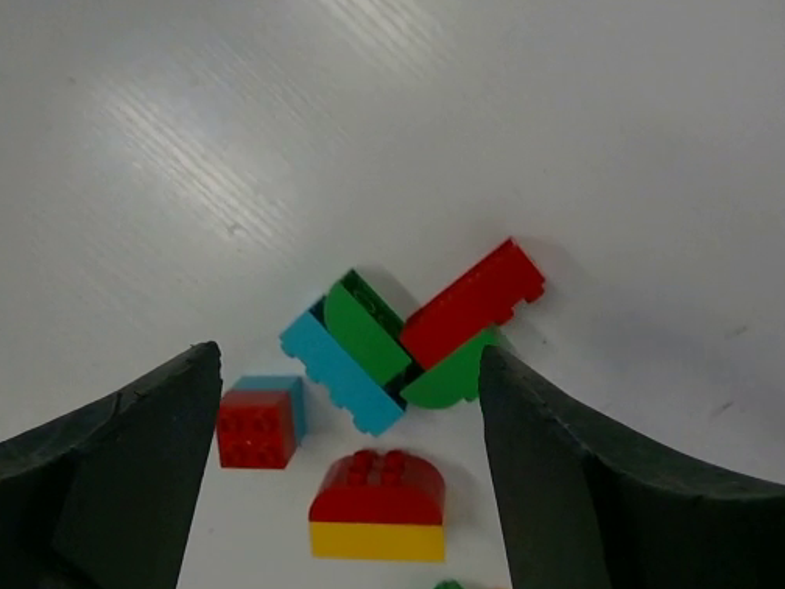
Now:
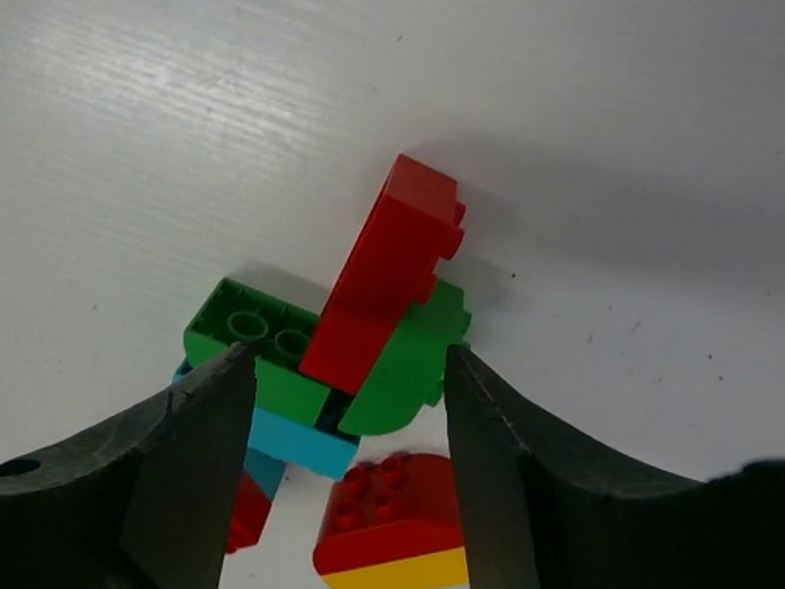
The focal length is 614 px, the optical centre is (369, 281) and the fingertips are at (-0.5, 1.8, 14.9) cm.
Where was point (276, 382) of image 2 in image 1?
[374, 343]
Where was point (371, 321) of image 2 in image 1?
[460, 323]
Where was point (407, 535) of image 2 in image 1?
[395, 506]
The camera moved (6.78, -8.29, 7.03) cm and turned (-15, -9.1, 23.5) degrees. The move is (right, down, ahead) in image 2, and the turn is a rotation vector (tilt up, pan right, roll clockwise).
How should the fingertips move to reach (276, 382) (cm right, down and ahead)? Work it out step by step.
Match in image 1: (374, 343)
Lens distortion: small
With the camera's turn undone = (374, 343) rotated by (15, 9.1, -23.5) degrees = (463, 157)
Parallax in y = 157 − 382 = -225 px
Pixels from centre = 157 − 281 = -124 px
Depth = (focal length × move down − pixels from centre × move ahead) / parallax = (614 × (-8.29) − (-124) × 7.03) / (-225) = (-5090.06 − (-871.72)) / (-225) = -4218.34 / (-225) = 18.7 cm
Right of the camera = (x − centre x) × depth / focal length = (276 − 369) × 18.7 / 614 = -2.8 cm
Down from the camera = (y − centre y) × depth / focal length = (382 − 281) × 18.7 / 614 = 3.1 cm
Offset = (right, down, depth) − fingertips = (-2.8, 3.1, 18.7) − (-0.5, 1.8, 14.9) = (-2.3, 1.3, 3.8) cm
Is that point where the fingertips would close? no
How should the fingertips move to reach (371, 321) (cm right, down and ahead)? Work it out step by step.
Match in image 1: (460, 323)
Lens distortion: small
With the camera's turn undone = (460, 323) rotated by (15, 9.1, -23.5) degrees = (540, 100)
Parallax in y = 100 − 321 = -221 px
Pixels from centre = 100 − 281 = -181 px
Depth = (focal length × move down − pixels from centre × move ahead) / parallax = (614 × (-8.29) − (-181) × 7.03) / (-221) = (-5090.06 − (-1272.43)) / (-221) = -3817.63 / (-221) = 17.3 cm
Right of the camera = (x − centre x) × depth / focal length = (371 − 369) × 17.3 / 614 = 0.1 cm
Down from the camera = (y − centre y) × depth / focal length = (321 − 281) × 17.3 / 614 = 1.1 cm
Offset = (right, down, depth) − fingertips = (0.1, 1.1, 17.3) − (-0.5, 1.8, 14.9) = (0.6, -0.7, 2.4) cm
Is that point where the fingertips would close? no
